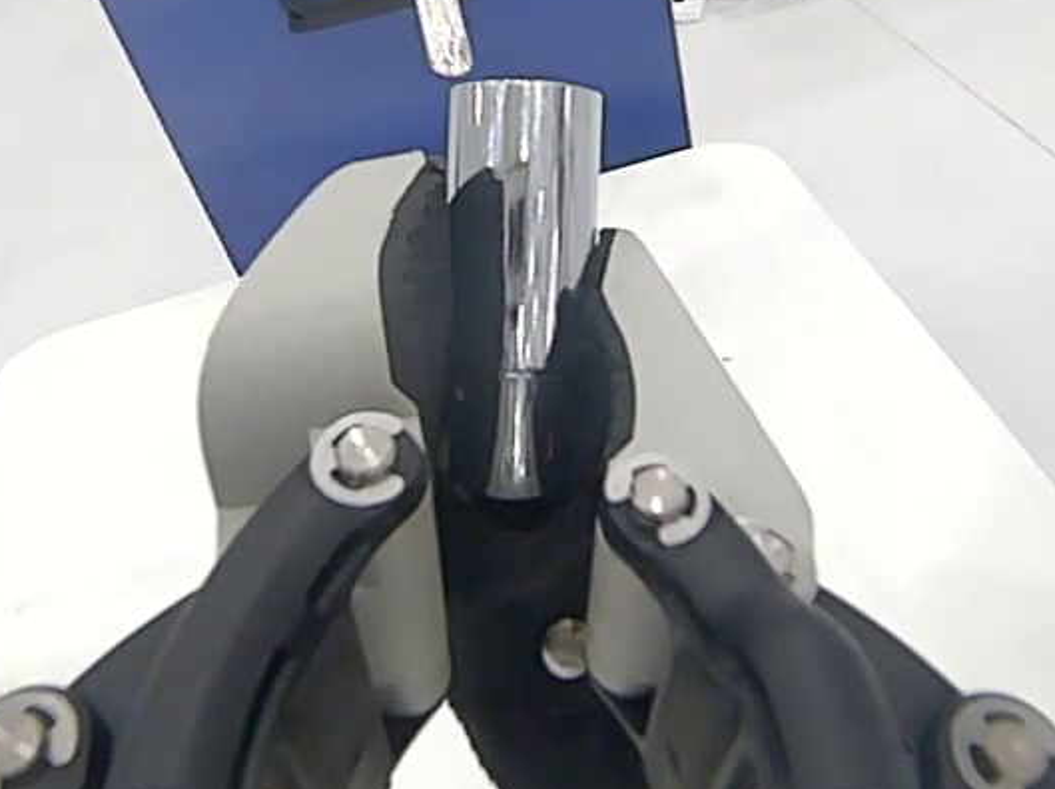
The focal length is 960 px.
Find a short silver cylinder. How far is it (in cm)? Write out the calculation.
Pixel: (521, 142)
Edges: (524, 80), (524, 499)
Size in pixels = 499 - 80 = 419 px
Actual size ≈ 5.2 cm
Depth = focal length × actual size / size in pixels = 960 × 5.2 / 419 = 11.9 cm
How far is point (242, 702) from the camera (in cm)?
7.2
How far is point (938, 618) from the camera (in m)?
0.39
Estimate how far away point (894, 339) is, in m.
0.53
